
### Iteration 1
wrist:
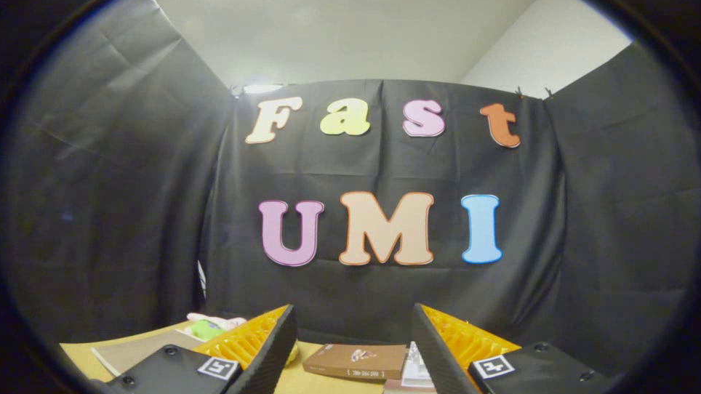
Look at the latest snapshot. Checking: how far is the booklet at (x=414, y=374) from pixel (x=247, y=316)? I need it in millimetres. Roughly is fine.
Roughly 873 mm

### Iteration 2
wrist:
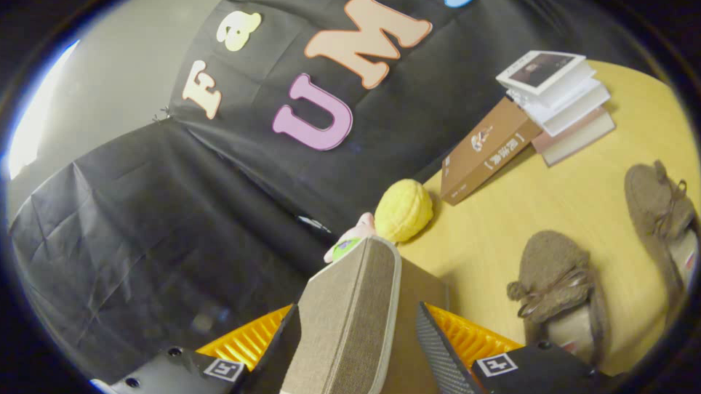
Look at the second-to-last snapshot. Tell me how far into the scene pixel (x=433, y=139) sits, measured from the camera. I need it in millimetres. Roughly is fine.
Roughly 1038 mm

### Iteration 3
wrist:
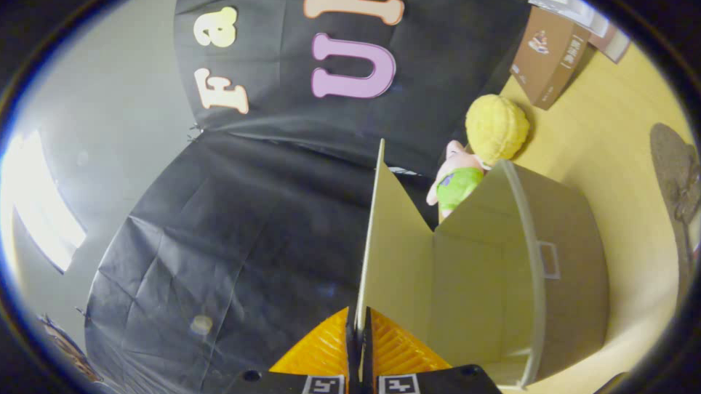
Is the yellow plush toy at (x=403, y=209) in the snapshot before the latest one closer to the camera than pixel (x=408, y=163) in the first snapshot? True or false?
True

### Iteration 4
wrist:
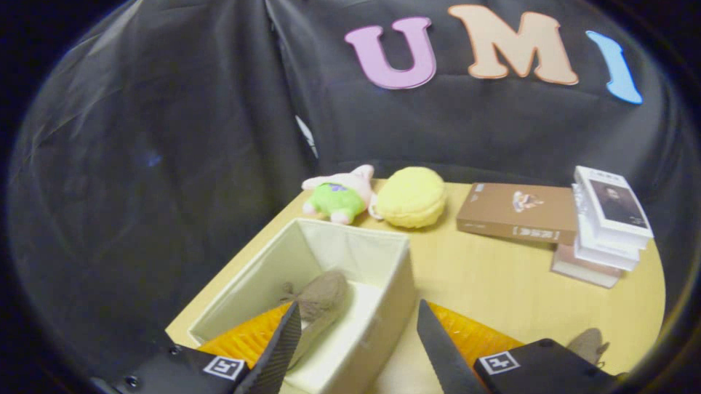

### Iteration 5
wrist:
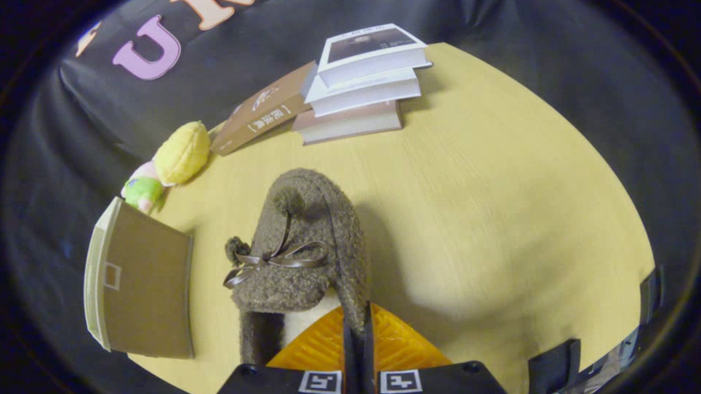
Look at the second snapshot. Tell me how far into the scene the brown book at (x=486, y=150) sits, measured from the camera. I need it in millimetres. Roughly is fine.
Roughly 417 mm
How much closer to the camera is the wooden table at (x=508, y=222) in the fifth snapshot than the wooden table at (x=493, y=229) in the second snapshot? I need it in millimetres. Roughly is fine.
139 mm

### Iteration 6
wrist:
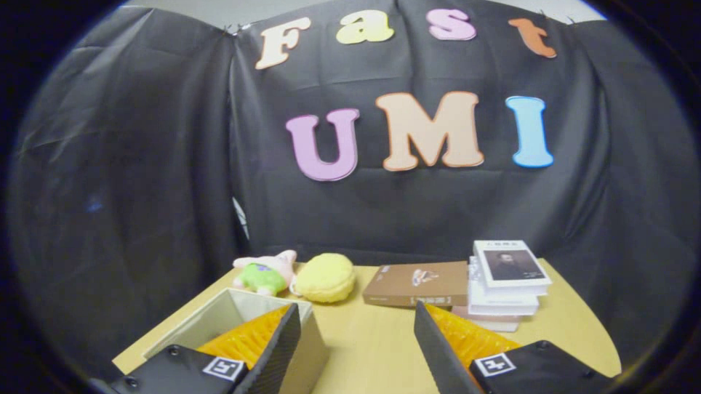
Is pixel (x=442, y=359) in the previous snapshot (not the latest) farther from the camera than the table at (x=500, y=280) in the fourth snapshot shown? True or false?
False
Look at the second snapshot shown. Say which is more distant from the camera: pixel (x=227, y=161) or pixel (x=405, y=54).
Pixel (x=227, y=161)
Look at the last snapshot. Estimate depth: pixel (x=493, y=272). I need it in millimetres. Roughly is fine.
Roughly 461 mm
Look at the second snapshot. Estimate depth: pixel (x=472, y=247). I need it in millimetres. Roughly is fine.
Roughly 369 mm
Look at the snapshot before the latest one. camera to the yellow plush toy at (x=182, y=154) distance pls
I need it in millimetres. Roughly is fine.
Roughly 447 mm
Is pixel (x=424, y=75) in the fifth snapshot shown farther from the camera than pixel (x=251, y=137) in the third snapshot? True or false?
False
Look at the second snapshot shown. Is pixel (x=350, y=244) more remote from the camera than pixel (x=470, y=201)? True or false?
True
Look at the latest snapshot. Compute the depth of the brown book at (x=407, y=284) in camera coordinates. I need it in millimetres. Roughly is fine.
Roughly 554 mm
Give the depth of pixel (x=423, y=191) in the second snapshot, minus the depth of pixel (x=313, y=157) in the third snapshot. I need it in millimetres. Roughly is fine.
-551 mm
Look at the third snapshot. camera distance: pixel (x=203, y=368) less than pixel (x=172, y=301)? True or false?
True
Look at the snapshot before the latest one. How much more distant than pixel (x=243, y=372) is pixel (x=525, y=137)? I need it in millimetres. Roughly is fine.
Roughly 187 mm
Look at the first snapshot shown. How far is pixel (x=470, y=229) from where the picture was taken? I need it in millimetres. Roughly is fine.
Roughly 871 mm
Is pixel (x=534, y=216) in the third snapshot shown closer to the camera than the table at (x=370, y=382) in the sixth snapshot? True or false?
True
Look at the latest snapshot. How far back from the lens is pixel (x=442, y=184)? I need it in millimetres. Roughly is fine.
Roughly 835 mm
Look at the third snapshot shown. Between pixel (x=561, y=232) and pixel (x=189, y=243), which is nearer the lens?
Pixel (x=561, y=232)
